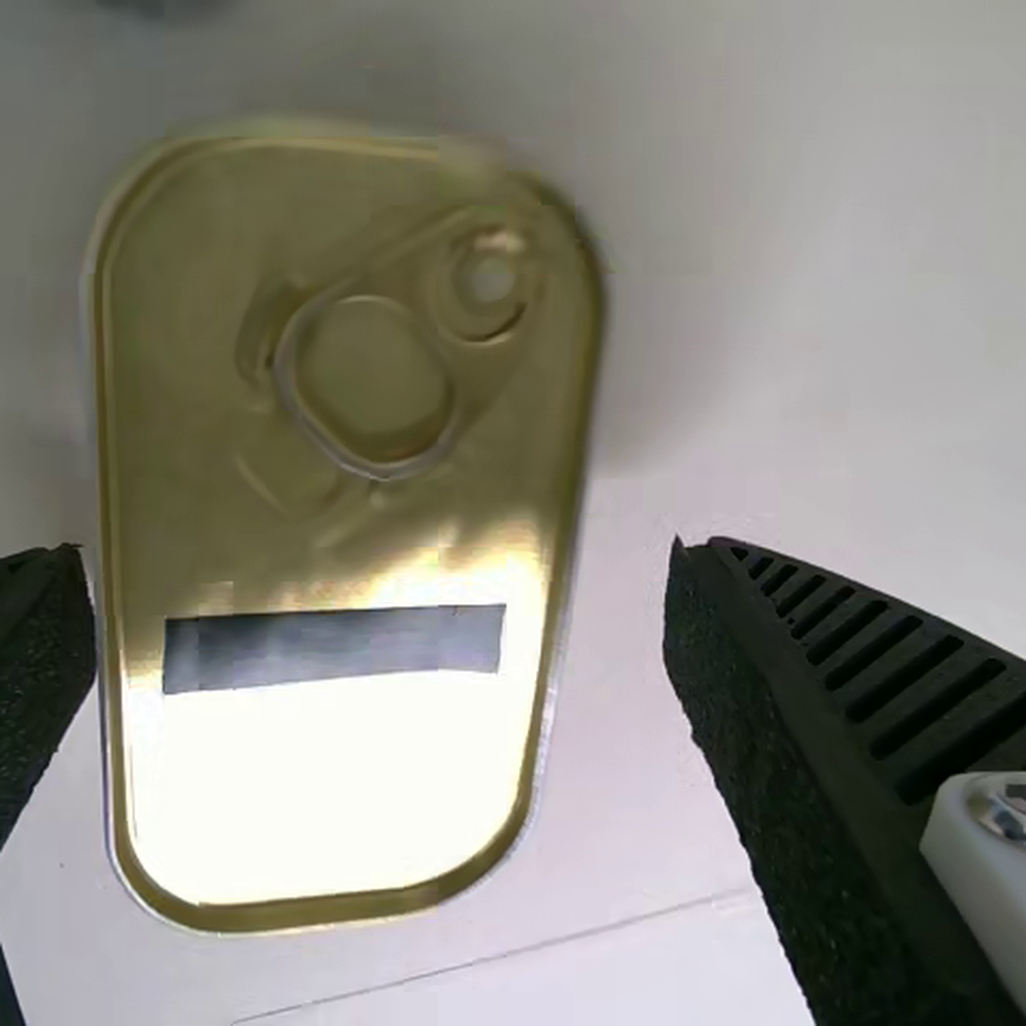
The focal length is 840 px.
Operator: Does the gold tin at pixel x=343, y=514 measure less than 5.2 cm from side to side? Answer yes or no.
Robot: No.
